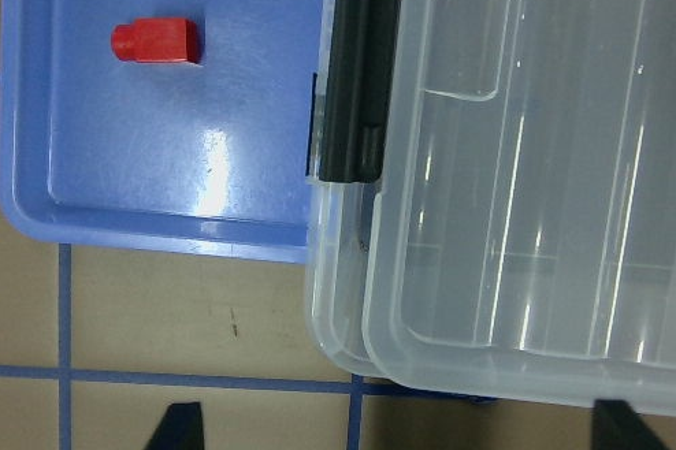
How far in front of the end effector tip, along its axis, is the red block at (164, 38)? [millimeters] ~310 mm.
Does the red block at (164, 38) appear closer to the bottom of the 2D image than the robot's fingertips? No.
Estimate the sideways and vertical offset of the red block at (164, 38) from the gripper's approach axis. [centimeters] Left: 14.8 cm, up: 12.6 cm.
